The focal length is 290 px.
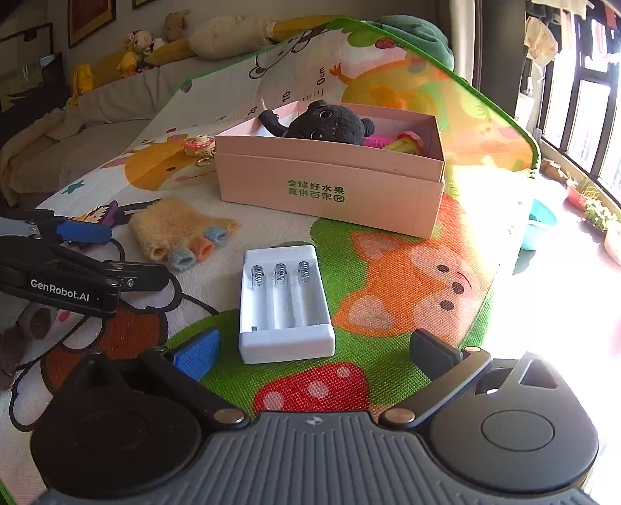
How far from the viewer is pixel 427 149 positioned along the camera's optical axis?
0.29 meters

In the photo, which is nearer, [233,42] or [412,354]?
[412,354]

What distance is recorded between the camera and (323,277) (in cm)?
19.5

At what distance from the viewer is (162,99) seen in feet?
3.89

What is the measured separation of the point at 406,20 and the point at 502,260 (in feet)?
2.29

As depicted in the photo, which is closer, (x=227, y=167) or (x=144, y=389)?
(x=144, y=389)

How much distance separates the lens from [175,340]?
0.501ft

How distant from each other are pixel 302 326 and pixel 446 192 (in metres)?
0.24

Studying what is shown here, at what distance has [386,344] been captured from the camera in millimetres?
154

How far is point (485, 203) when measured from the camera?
0.27 metres

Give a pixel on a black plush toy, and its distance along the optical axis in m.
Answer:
(326, 122), 0.215 m

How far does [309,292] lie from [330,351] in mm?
41

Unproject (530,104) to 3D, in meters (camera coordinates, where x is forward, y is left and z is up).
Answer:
(0.982, -1.090, 0.793)

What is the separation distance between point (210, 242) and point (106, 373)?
15.3 centimetres

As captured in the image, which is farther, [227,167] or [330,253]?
[227,167]

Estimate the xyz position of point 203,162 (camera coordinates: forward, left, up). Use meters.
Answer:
(0.368, 0.153, 0.139)

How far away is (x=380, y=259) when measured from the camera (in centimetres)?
20.8

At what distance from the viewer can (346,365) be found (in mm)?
144

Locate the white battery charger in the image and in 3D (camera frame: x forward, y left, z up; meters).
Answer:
(285, 303), at (0.167, 0.016, -0.024)

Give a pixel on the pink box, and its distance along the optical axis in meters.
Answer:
(330, 187), 0.225 meters
